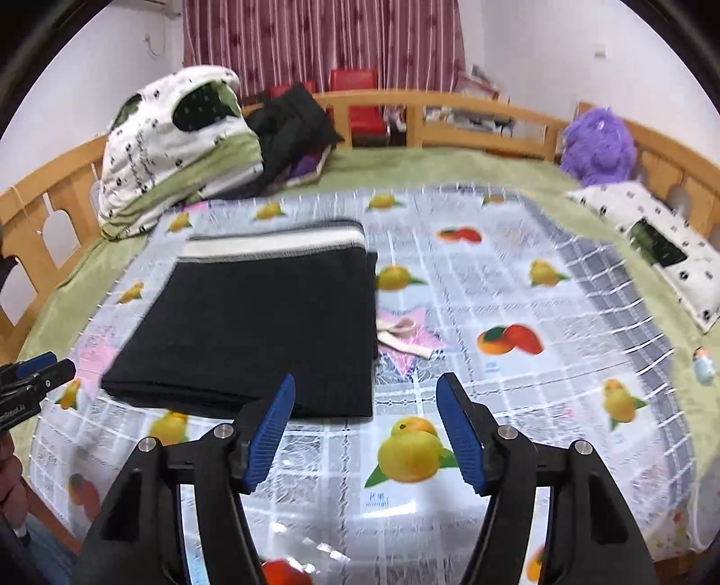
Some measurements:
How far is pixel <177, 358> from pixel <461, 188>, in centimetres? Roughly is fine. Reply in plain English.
The direct distance between pixel <177, 358> and pixel <461, 188> works out to 63 cm.
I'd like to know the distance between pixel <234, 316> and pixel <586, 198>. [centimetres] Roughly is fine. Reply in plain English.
Between pixel <234, 316> and pixel <586, 198>, the distance is 101 cm.
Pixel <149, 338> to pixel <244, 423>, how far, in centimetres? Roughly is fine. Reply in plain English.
Pixel <149, 338> and pixel <244, 423> are 32 cm apart.
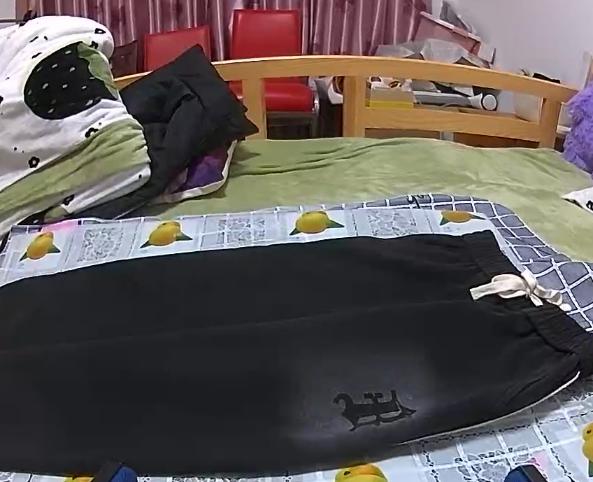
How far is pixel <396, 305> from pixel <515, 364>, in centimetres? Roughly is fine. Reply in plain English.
The direct distance between pixel <396, 305> and pixel <515, 364> works out to 14 cm.
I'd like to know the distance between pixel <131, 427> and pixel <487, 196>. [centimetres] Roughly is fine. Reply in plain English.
Between pixel <131, 427> and pixel <487, 196>, the distance is 83 cm.
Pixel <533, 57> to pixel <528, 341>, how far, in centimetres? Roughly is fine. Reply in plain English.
Pixel <533, 57> and pixel <528, 341> are 173 cm apart.
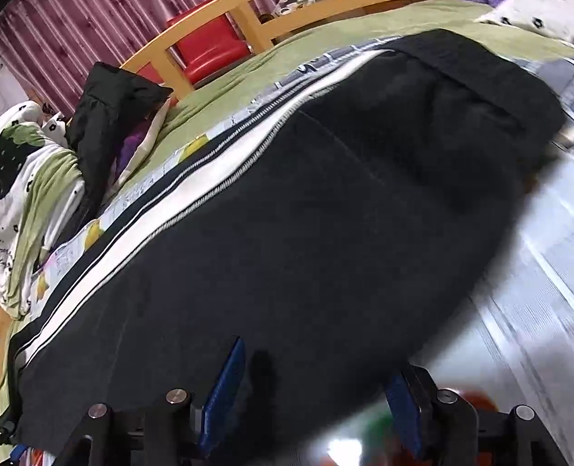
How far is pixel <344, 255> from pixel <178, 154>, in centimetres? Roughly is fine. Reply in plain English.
The direct distance between pixel <344, 255> and pixel <178, 154> works out to 34 cm.
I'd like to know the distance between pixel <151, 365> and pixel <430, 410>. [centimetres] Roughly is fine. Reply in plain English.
Between pixel <151, 365> and pixel <430, 410>, the distance is 17 cm.
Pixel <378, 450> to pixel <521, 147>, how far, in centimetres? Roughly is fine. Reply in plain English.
Pixel <378, 450> and pixel <521, 147> are 18 cm apart.
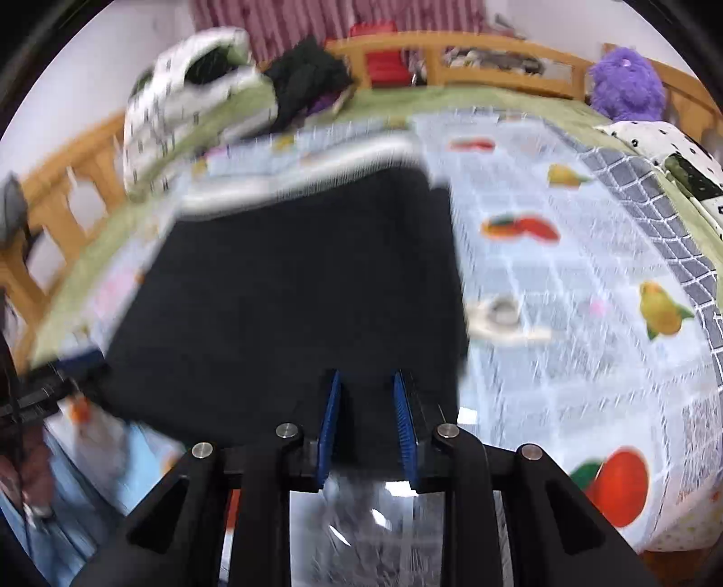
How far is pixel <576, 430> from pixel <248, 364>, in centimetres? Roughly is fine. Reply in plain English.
The direct distance between pixel <576, 430> and pixel <248, 364> works out to 20 cm.
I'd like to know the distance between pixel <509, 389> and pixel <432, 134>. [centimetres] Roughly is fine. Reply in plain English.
Between pixel <509, 389> and pixel <432, 134>, the distance is 45 cm.
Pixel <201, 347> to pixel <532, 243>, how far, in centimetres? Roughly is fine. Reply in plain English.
Pixel <201, 347> and pixel <532, 243> are 29 cm apart.
